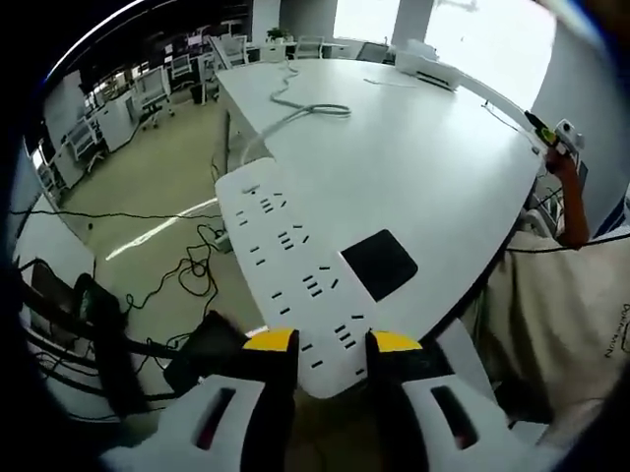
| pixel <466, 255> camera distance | 18.2cm. |
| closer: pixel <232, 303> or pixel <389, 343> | Pixel <389, 343>. |
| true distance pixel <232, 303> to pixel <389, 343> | 89.9cm. |
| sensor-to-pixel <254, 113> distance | 31.6cm. |
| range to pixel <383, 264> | 16.8cm. |
